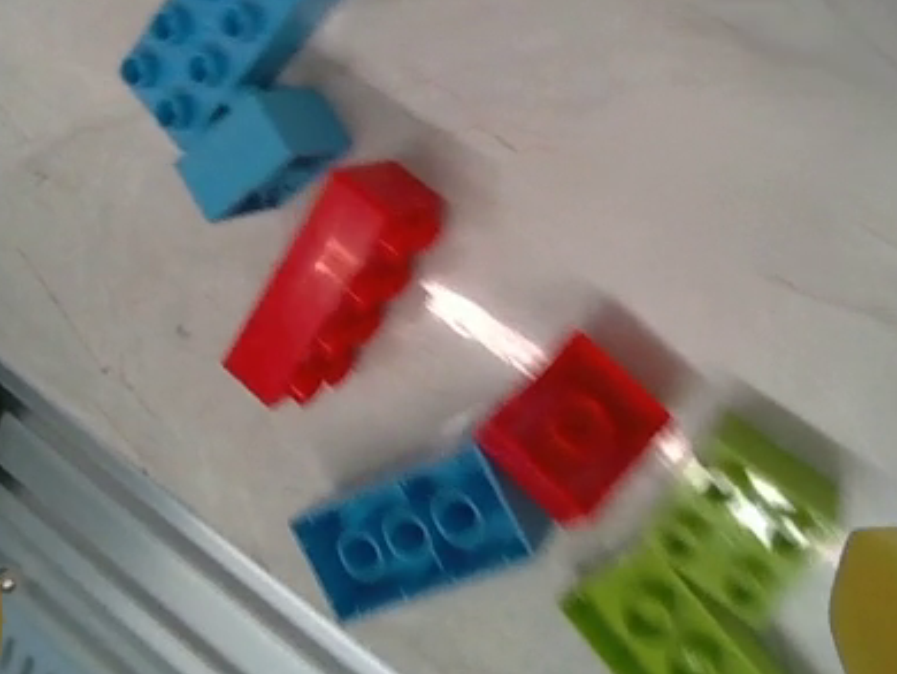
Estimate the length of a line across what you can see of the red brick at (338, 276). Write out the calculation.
True size: about 7.0 cm
Endpoints: (260, 401), (406, 170)
Size in pixels = sqrt((406 - 260)^2 + (401 - 170)^2) = 273 px
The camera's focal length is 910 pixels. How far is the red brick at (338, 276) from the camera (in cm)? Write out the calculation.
Distance from the camera = focal length * true size / size in pixels = 910 * 7.0 / 273 = 23.3 cm
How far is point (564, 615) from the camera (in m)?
0.24
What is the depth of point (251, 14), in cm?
22.6
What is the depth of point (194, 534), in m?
0.29
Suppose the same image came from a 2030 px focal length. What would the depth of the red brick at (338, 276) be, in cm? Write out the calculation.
Distance from the camera = focal length * true size / size in pixels = 2030 * 7.0 / 273 = 52.1 cm
